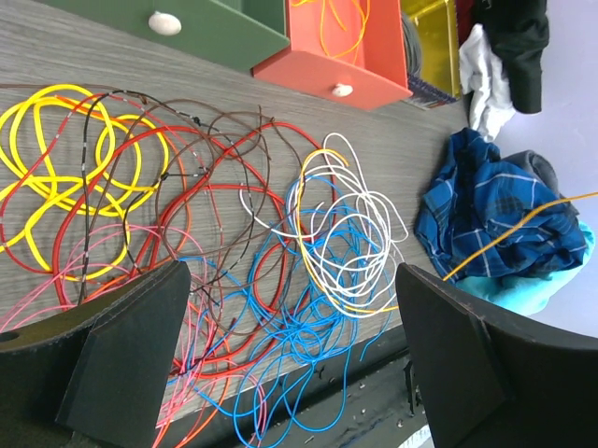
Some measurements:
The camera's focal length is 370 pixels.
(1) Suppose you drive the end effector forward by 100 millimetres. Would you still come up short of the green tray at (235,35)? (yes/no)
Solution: yes
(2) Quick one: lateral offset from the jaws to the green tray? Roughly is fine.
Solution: left 44 millimetres
